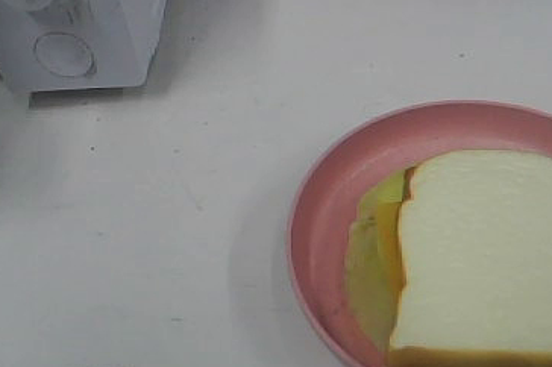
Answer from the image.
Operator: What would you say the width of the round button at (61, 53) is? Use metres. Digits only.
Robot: 0.036
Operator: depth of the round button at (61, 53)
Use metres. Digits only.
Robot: 0.490
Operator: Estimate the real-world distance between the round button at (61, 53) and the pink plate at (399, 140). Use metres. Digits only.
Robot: 0.224
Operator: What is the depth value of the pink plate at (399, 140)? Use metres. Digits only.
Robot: 0.474
